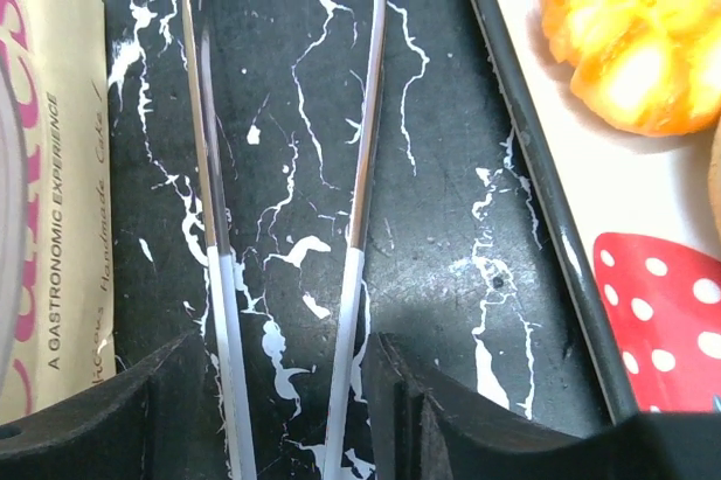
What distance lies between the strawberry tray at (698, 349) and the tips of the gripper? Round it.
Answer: 13 centimeters
